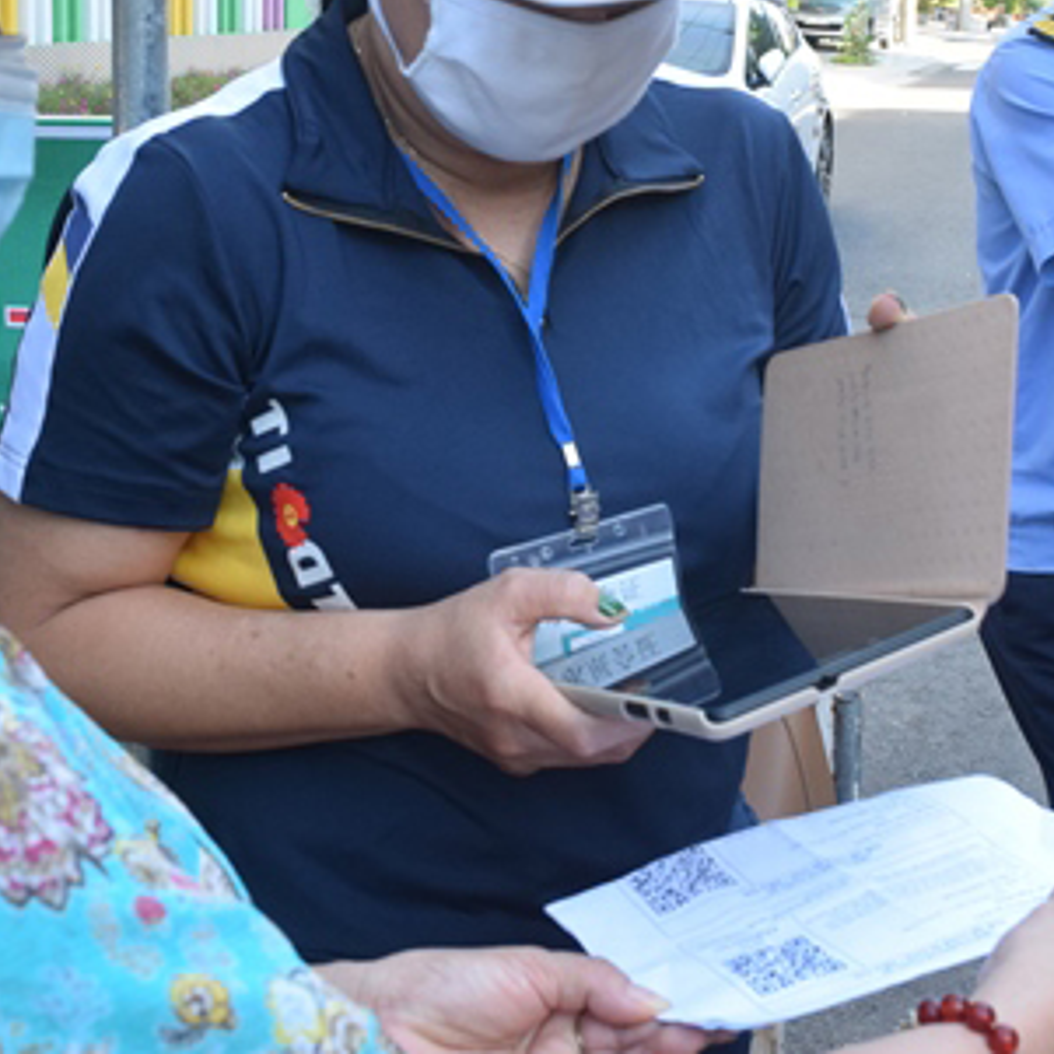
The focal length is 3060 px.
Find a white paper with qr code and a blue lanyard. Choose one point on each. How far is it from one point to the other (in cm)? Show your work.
White paper with qr code: pixel (842, 901), depth ≈ 135.9 cm
Blue lanyard: pixel (534, 323), depth ≈ 148.9 cm
Gap in the image plane ≈ 28.7 cm
Depth gap = 148.9 − 135.9 = 13.0 cm
Distance = √(gap in the image plane² + depth gap²) = √(28.7² + 13.0²) = 31.5 cm
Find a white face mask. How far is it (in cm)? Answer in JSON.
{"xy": [523, 61], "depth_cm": 150.3}
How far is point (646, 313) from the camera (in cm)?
153.1
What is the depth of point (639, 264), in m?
1.55
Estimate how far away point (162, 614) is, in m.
1.45
